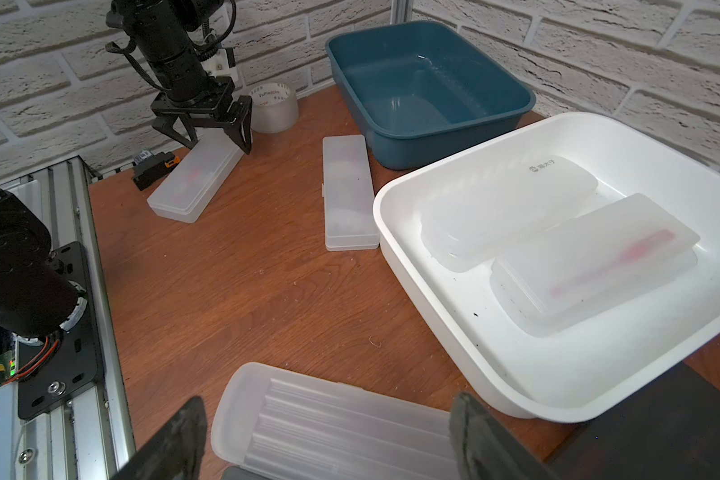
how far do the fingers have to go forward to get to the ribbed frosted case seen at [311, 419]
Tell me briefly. Approx. 10.3 cm.
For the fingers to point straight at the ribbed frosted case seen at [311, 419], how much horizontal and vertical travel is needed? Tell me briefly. Slide 1.8 cm left and 15.3 cm down.
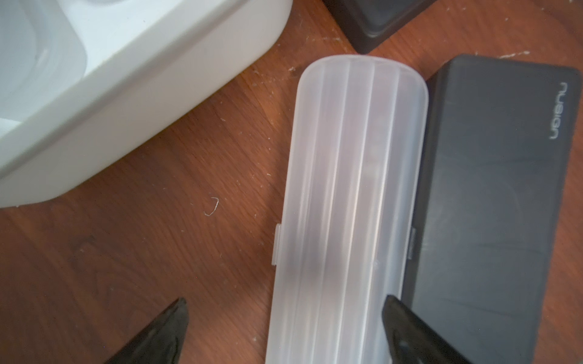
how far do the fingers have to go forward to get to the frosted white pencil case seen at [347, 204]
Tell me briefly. Approx. 5.3 cm.
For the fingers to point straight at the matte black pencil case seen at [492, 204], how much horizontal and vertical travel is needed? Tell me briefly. Slide 10.8 cm right and 3.2 cm up.
